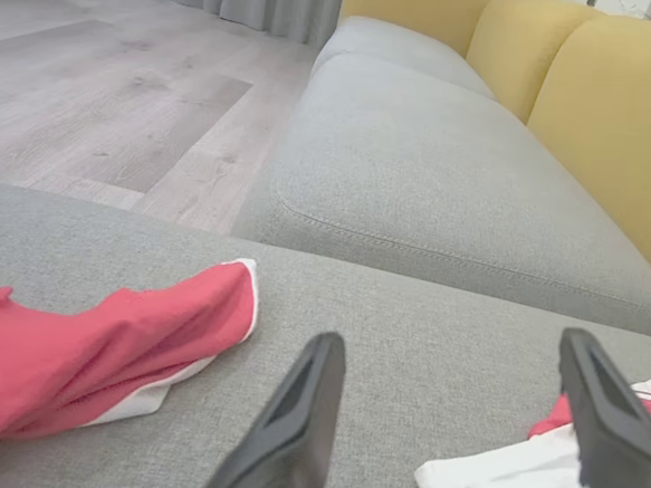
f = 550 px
[request] What's the range from the camera to the spot at x=20, y=145? Roughly is fine.
[reply] Around 1.4 metres.
[request] Which object has the greater depth, the spot at x=139, y=122 or the spot at x=547, y=364?
[reply] The spot at x=139, y=122.
[request] the depth at the spot at x=169, y=128? Roughly is fine.
[reply] Around 1.7 metres.
[request] Would the spot at x=564, y=470 be farther from the viewpoint than the spot at x=279, y=34? Yes or no?
[reply] No.
[request] If you measured straight from the spot at x=279, y=34 to the spot at x=127, y=325 with a ruler, what would you get? Roughly is fine.
[reply] Around 3.7 metres.
[request] Checking: how far is the spot at x=564, y=470 from the spot at x=20, y=145? Roughly is fine.
[reply] Around 1.4 metres.
[request] Depth to the spot at x=127, y=325, please. Roughly is fine.
[reply] Around 0.2 metres.
